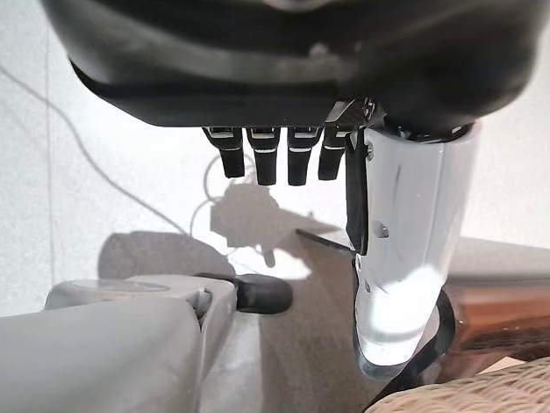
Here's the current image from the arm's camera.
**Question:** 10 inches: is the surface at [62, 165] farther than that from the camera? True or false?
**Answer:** True

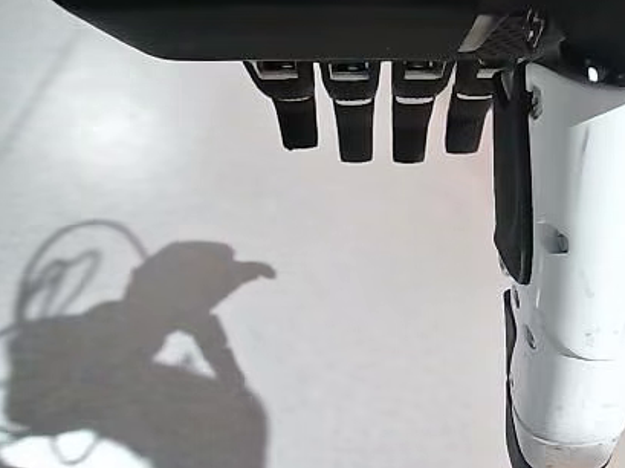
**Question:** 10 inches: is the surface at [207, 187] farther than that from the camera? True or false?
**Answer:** True

